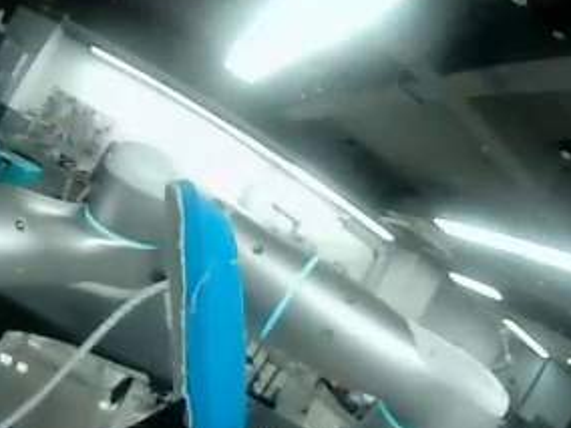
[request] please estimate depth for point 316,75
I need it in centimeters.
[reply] roughly 443 cm
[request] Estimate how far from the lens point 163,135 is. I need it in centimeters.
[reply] roughly 579 cm
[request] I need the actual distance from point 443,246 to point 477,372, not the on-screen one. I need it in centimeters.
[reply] roughly 615 cm
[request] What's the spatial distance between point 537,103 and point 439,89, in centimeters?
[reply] roughly 86 cm
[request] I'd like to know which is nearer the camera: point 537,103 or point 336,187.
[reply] point 537,103
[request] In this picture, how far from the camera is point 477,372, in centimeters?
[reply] roughly 38 cm
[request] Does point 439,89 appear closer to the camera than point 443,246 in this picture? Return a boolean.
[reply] true
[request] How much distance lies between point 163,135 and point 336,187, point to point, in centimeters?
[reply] roughly 258 cm
